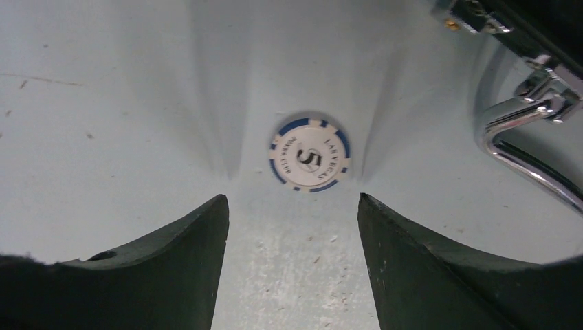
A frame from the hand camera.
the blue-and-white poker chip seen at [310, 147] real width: 4.0 cm.
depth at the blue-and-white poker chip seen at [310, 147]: 14.6 cm.
